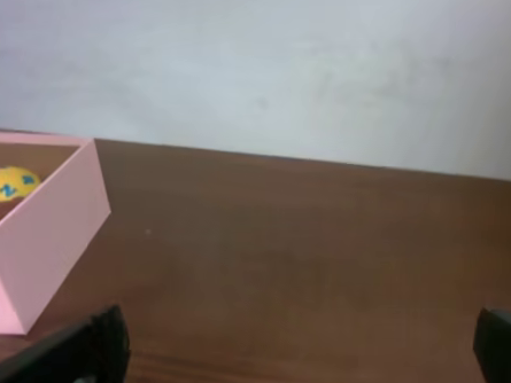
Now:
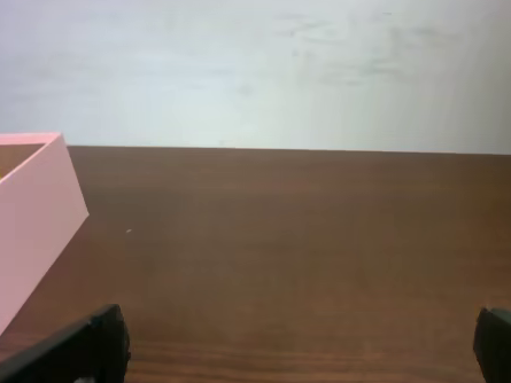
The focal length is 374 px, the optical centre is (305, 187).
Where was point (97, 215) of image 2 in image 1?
[119, 212]
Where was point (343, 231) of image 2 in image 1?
[346, 248]
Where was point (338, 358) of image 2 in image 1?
[331, 373]
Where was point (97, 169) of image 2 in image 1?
[118, 165]
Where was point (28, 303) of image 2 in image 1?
[55, 296]
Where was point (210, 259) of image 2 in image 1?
[221, 267]
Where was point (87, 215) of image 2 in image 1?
[110, 212]
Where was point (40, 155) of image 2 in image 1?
[74, 160]
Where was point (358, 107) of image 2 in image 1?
[371, 124]
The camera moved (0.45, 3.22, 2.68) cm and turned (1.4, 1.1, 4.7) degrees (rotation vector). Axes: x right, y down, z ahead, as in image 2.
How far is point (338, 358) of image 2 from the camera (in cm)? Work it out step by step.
Same point in image 1: (331, 373)
Lens distortion: small
Corrected for the turn = (331, 373) rotated by (-1.4, -1.1, -4.7) degrees = (340, 382)
Disparity in y = 382 - 358 = 24 px
Pixels from centre = 382 - 187 = 195 px
Depth = (focal length * move down - pixels from centre * move ahead) / disparity = (374 * 3.22 - 195 * 2.68) / 24 = (1204.28 - 522.6) / 24 = 681.68 / 24 = 28.4 cm
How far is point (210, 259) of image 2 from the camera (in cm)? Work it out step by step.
Same point in image 1: (221, 267)
Lens distortion: small
Corrected for the turn = (221, 267) rotated by (-1.4, -1.1, -4.7) degrees = (220, 284)
Disparity in y = 284 - 259 = 25 px
Pixels from centre = 284 - 187 = 97 px
Depth = (focal length * move down - pixels from centre * move ahead) / disparity = (374 * 3.22 - 97 * 2.68) / 25 = (1204.28 - 259.96) / 25 = 944.32 / 25 = 37.8 cm
